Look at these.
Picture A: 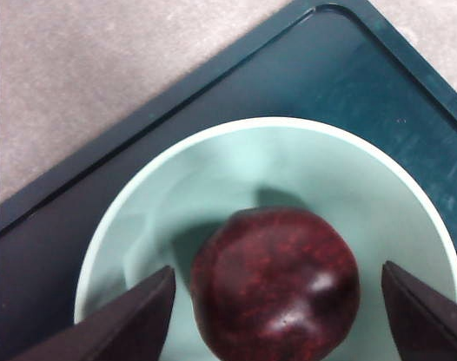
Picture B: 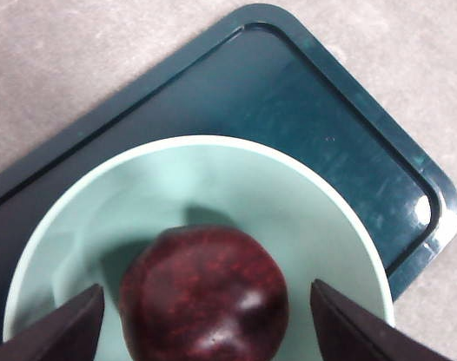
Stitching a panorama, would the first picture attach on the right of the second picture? No.
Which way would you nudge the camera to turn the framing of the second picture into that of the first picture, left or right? Left.
